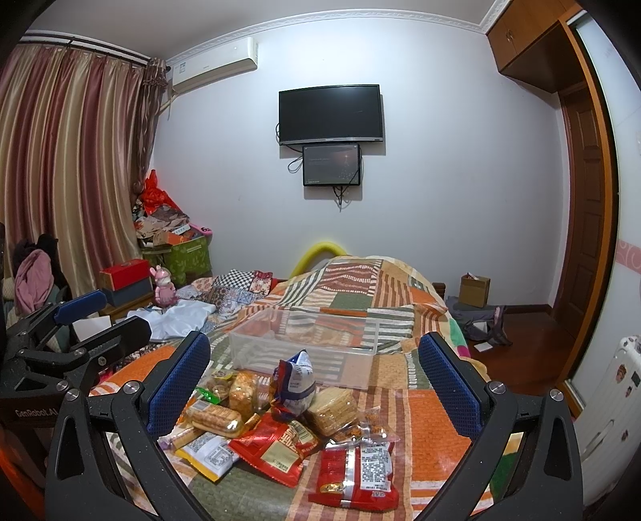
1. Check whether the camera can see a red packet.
yes
